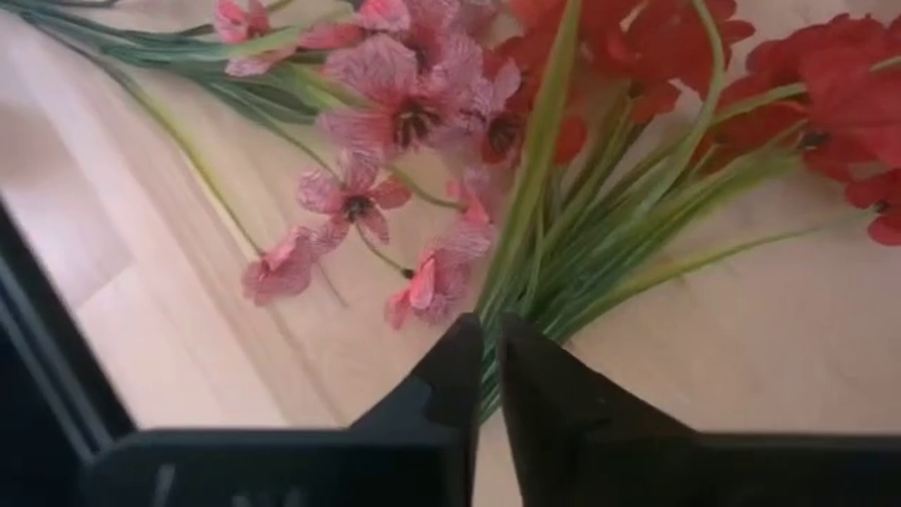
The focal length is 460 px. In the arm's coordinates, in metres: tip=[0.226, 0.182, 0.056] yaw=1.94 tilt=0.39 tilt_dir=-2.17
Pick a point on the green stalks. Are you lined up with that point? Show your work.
Green stalks: pixel (524, 302)
Going straight down, the gripper lands at: (516, 296)
Gap right in the image: about 0.004 m
Gap up in the image: about -0.001 m
Image right, in the arm's axes = (cos(yaw), sin(yaw)) = (cos(1.94), sin(1.94)) = (-0.361, 0.933)
Image up, in the arm's axes = (-sin(yaw), cos(yaw)) = (-0.933, -0.361)
Move = gap right * image right + gap up * image up = 0.004 * (-0.361, 0.933) + (-0.001) * (-0.933, -0.361) = (-0.001, 0.004) m
New position = tip + move = (0.226, 0.182) + (-0.001, 0.004) = (0.225, 0.186) m
Distance to move = sqrt((-0.001)^2 + 0.004^2) = 0.004 m
Lined up (within 0.02 m)? 0.004 < 0.02, so yes
